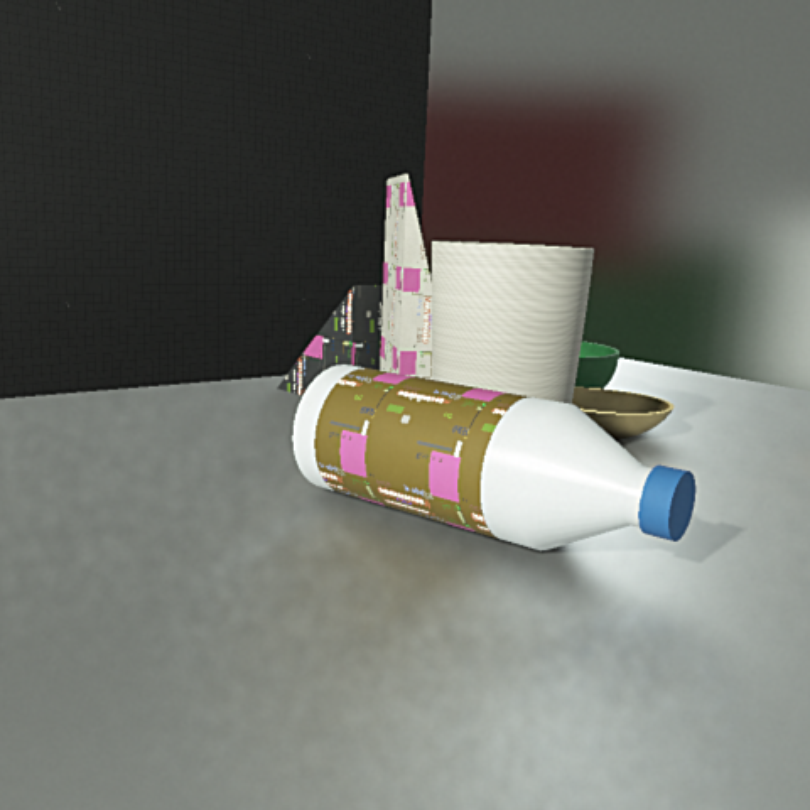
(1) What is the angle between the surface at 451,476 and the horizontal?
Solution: around 89°
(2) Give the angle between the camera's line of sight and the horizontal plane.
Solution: around 11°
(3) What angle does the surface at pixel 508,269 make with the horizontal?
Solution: around 88°
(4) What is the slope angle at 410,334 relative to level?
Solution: around 90°
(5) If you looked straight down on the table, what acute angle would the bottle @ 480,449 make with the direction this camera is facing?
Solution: around 52°
